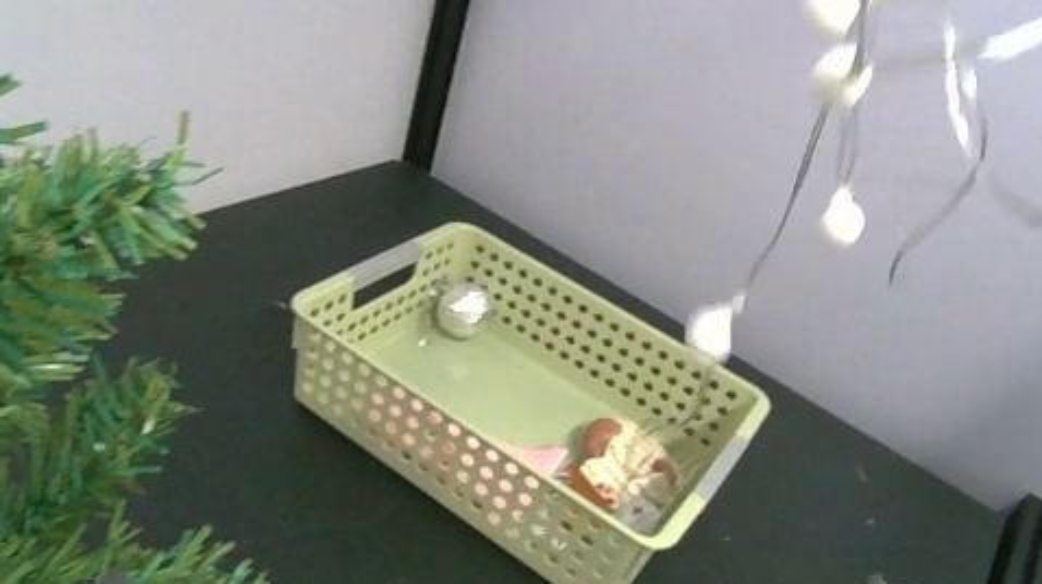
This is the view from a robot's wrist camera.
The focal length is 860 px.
Which way, leftward or rightward in the camera's view, must the silver ball be slid to knock into the white bulb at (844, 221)? Answer: rightward
Scanning the image column by column from left to right, which do you reach first, the white bulb or the silver ball? Answer: the silver ball
